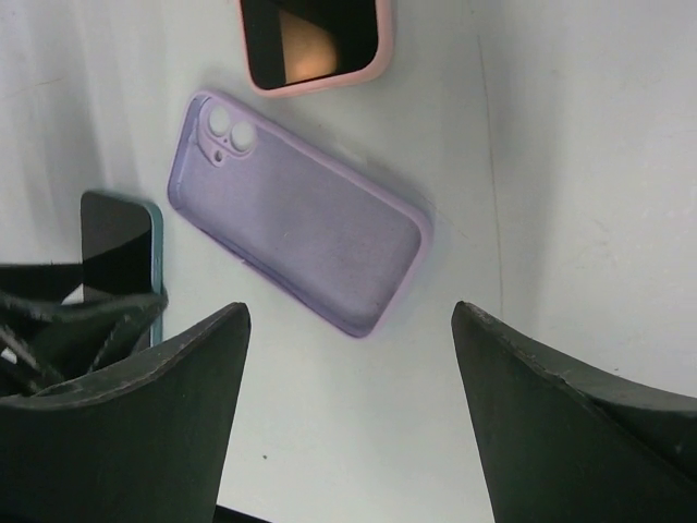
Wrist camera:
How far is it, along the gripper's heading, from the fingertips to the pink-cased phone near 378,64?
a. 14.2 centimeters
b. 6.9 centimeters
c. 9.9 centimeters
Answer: c. 9.9 centimeters
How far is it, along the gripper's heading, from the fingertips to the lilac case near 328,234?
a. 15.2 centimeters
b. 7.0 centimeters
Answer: b. 7.0 centimeters
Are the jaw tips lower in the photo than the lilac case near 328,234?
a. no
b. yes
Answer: b. yes
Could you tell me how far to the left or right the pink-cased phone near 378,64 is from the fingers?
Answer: Right 1.2 centimeters
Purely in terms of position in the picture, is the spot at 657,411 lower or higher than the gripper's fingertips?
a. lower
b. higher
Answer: a. lower
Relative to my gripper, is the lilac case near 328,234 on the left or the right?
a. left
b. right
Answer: a. left
